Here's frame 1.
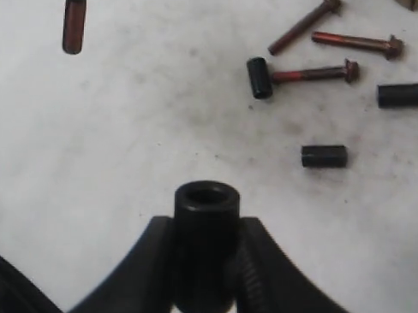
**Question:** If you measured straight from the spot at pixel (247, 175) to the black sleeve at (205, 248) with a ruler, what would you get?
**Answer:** 269 mm

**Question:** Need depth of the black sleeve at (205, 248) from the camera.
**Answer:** 107 mm

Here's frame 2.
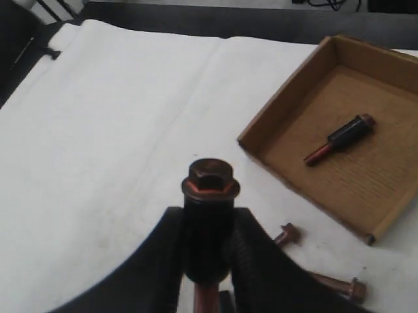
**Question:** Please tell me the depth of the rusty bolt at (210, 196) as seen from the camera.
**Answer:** 105 mm

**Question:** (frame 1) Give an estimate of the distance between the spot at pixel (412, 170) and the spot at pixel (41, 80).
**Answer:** 399 mm

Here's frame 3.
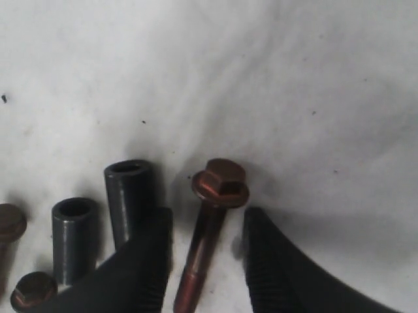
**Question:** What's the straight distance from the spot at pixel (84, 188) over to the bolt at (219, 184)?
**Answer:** 70 mm

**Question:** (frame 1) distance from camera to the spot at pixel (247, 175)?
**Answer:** 374 mm

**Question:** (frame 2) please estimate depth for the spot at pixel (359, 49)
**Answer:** 327 mm

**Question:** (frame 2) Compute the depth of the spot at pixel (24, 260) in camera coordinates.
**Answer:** 422 mm

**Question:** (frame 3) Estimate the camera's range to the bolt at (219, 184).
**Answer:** 109 mm

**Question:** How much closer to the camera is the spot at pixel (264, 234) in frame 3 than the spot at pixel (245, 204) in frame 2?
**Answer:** 240 mm

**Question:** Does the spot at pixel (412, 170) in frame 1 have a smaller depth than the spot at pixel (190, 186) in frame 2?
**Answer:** no

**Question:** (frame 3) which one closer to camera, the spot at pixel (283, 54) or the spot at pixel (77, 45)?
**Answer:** the spot at pixel (283, 54)

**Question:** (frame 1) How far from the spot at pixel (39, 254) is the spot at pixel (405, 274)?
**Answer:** 341 mm

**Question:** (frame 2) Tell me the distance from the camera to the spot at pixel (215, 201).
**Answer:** 104 mm

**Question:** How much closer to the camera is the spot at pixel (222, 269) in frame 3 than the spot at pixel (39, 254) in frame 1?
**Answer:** 309 mm

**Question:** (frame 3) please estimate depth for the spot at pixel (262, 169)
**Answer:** 117 mm

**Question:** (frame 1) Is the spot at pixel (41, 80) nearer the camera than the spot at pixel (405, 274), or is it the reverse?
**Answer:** the spot at pixel (405, 274)

